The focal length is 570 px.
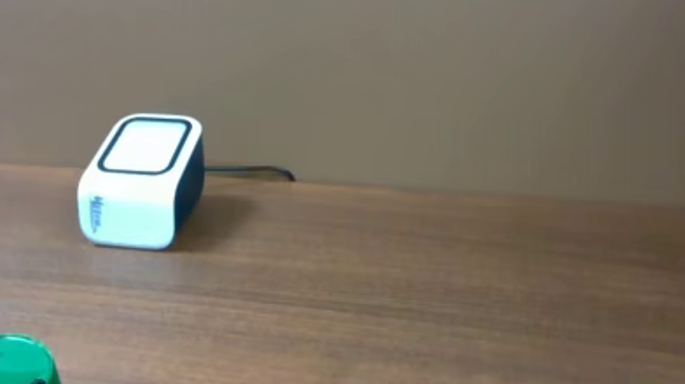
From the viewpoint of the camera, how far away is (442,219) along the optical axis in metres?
0.568

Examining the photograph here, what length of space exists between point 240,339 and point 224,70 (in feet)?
1.028

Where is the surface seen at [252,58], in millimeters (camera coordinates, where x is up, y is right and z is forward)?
(138, -93, 587)

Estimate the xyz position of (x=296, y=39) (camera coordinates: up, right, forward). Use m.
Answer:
(0.154, -0.047, 0.573)

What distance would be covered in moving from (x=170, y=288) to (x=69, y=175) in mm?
283

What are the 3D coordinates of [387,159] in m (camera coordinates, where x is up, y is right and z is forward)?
(0.035, 0.048, 0.621)

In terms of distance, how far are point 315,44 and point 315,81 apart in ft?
0.123

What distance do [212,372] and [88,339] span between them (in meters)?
0.097

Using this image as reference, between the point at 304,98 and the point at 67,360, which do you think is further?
the point at 304,98

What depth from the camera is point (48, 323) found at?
0.400 m

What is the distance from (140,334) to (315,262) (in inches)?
6.14

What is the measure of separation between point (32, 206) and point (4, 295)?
0.164 meters

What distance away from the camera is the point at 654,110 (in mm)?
566

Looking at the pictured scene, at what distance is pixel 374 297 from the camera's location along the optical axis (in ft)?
1.450

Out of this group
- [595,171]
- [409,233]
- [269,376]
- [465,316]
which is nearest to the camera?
[269,376]

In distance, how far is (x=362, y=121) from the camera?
60.4 cm

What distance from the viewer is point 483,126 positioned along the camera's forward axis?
0.593 meters

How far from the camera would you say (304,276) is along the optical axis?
0.465 meters

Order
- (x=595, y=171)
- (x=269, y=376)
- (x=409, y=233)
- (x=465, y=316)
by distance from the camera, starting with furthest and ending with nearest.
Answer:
(x=595, y=171) → (x=409, y=233) → (x=465, y=316) → (x=269, y=376)

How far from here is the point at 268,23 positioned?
57.0 cm

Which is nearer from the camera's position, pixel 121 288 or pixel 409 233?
pixel 121 288

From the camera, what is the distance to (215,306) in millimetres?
426

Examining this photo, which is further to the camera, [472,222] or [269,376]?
[472,222]
